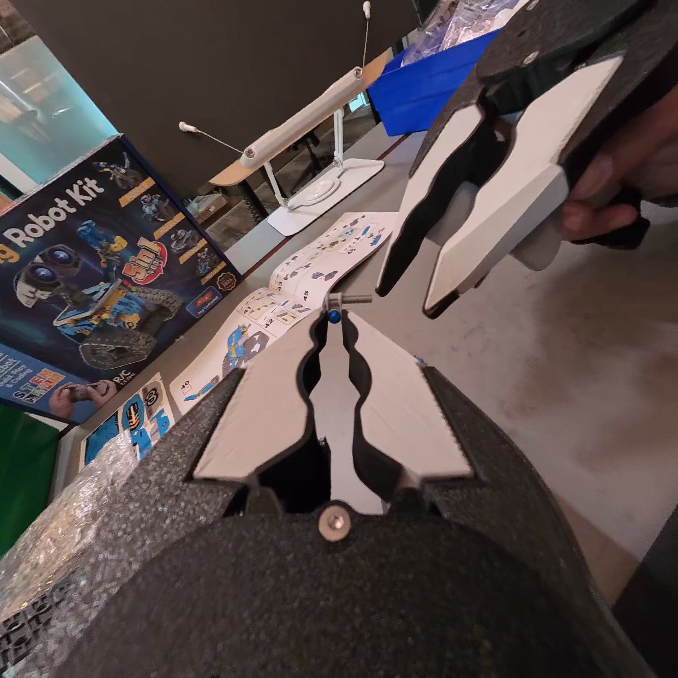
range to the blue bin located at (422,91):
472 millimeters
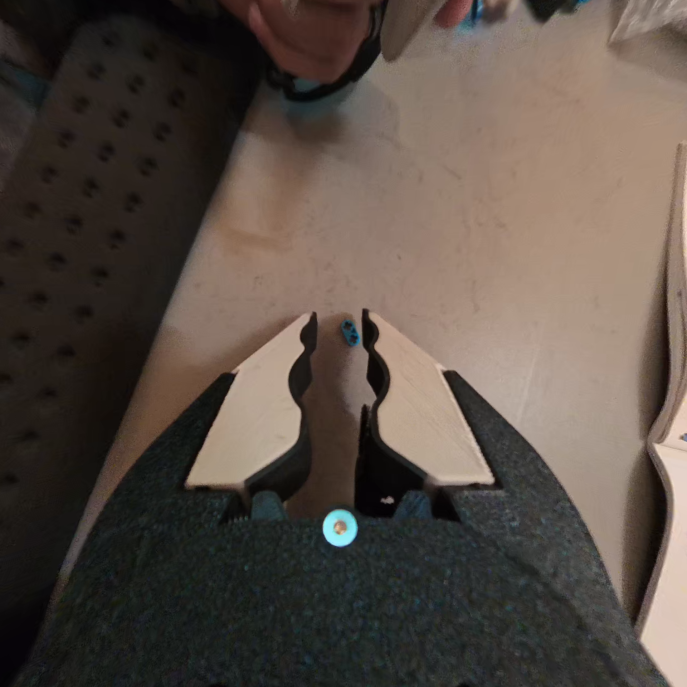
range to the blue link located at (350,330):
164 millimeters
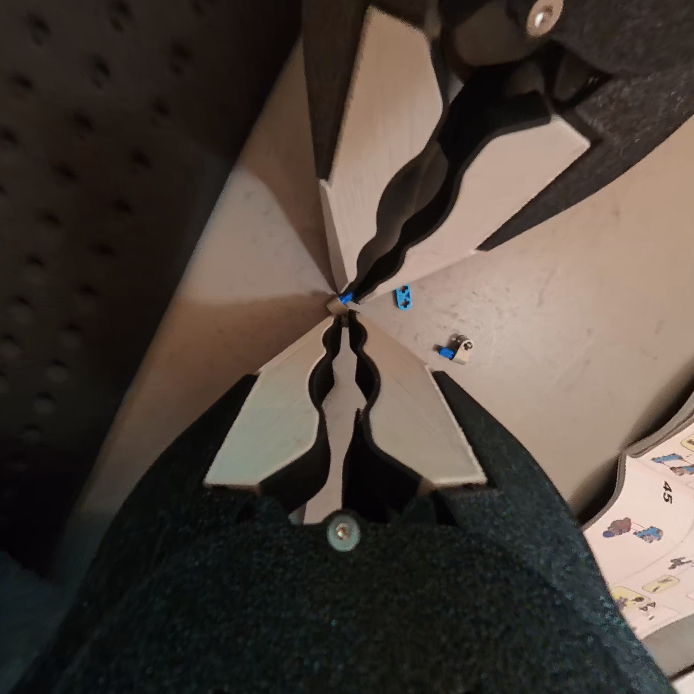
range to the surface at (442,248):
109 millimeters
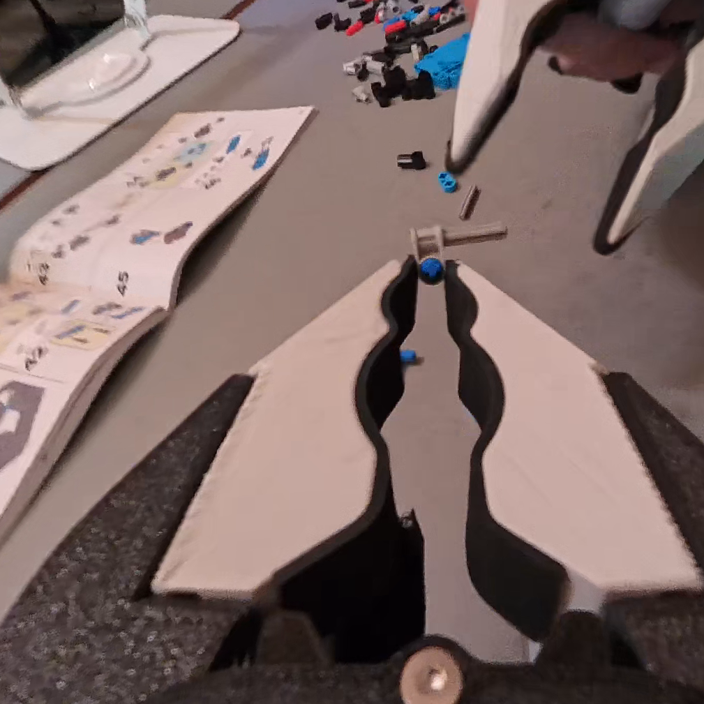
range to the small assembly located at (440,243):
138 millimeters
